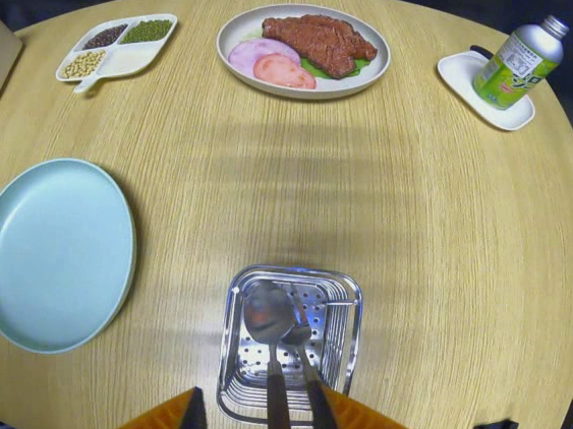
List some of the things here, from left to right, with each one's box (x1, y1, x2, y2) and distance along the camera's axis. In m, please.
white divided dish: [55, 13, 178, 94], 0.318 m
oval plate with food: [216, 4, 390, 100], 0.309 m
white divided dish: [216, 4, 391, 100], 0.318 m
tomato slice: [253, 54, 317, 89], 0.303 m
cooked meat: [263, 18, 355, 78], 0.293 m
small white tray: [438, 51, 535, 131], 0.304 m

